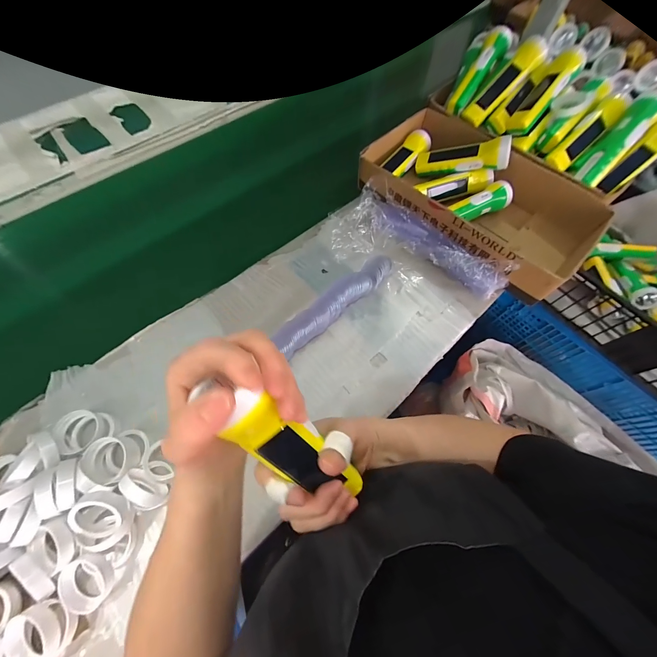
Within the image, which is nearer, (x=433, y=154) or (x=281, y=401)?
(x=281, y=401)

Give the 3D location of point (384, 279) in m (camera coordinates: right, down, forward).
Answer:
(0.098, -0.086, 0.504)

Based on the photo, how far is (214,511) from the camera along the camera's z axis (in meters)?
0.227

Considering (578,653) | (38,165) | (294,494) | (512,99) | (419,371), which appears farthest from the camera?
(38,165)

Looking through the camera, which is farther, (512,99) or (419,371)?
(512,99)

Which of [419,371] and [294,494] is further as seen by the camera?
[419,371]

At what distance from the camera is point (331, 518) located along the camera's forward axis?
9.06 inches

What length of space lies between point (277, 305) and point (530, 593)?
0.421 metres

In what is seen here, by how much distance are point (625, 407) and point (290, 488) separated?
94.7cm

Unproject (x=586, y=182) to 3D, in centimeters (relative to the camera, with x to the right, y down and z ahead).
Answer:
(46.3, -26.2, 51.3)

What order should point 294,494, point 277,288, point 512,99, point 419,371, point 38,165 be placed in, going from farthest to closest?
point 38,165 > point 512,99 > point 277,288 > point 419,371 > point 294,494

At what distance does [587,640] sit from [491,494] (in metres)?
0.092

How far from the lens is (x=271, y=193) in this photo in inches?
24.97

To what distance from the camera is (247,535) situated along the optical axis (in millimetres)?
348

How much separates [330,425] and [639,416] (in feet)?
3.021

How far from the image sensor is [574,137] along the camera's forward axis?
1.689 ft

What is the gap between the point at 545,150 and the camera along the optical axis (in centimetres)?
55.6

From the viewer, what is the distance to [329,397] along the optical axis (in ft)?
1.376

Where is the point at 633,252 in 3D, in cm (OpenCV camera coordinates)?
(79.6, -19.8, 74.6)

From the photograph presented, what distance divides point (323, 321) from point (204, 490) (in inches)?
11.13

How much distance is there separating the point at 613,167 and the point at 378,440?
639 mm

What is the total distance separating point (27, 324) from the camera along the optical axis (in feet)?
1.606

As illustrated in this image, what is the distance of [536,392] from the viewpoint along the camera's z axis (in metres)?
0.738
